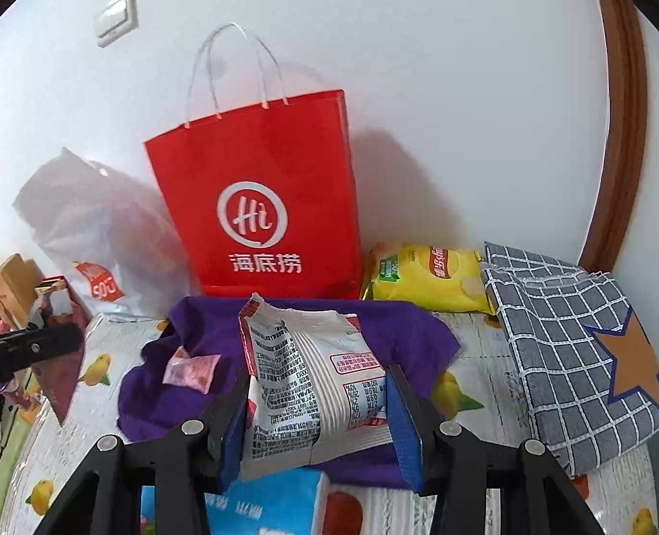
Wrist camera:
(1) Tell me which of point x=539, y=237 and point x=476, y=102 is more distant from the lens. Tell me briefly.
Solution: Between point x=539, y=237 and point x=476, y=102, the one lying at greater depth is point x=539, y=237.
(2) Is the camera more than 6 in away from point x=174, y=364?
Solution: yes
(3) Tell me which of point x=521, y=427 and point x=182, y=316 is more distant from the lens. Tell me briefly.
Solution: Of the two, point x=521, y=427 and point x=182, y=316, the farther is point x=182, y=316.
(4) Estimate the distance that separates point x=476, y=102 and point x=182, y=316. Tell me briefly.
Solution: The actual distance between point x=476, y=102 and point x=182, y=316 is close to 20.1 in.
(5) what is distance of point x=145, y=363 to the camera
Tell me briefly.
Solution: From where the picture was taken, point x=145, y=363 is about 11.7 in away.
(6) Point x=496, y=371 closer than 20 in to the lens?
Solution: yes
